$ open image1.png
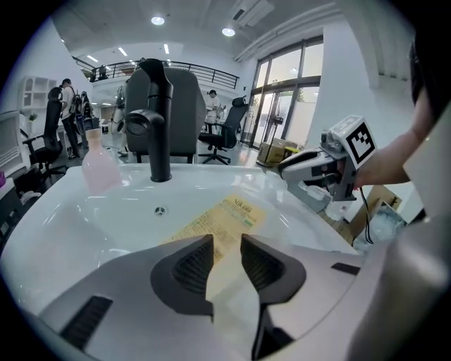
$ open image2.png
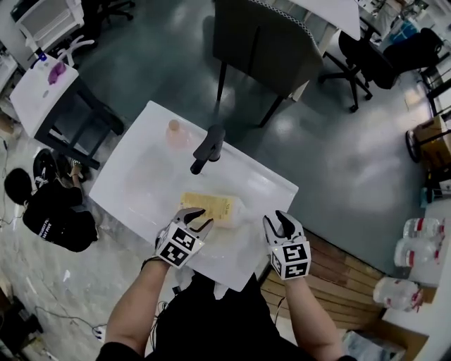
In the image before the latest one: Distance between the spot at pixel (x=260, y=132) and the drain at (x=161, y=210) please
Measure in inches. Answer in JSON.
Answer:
{"answer_in": 181.6}
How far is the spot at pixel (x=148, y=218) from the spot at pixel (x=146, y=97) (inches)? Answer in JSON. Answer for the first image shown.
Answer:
{"answer_in": 20.9}
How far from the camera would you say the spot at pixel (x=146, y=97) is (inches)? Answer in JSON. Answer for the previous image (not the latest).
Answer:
{"answer_in": 12.9}
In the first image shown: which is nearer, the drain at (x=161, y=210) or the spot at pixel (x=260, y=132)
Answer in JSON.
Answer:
{"answer": "drain at (x=161, y=210)"}
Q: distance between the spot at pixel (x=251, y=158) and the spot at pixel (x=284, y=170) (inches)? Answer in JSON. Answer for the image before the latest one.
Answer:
{"answer_in": 103.8}
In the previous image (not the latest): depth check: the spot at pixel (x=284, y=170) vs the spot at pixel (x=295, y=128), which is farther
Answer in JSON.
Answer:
{"answer": "spot at pixel (x=295, y=128)"}
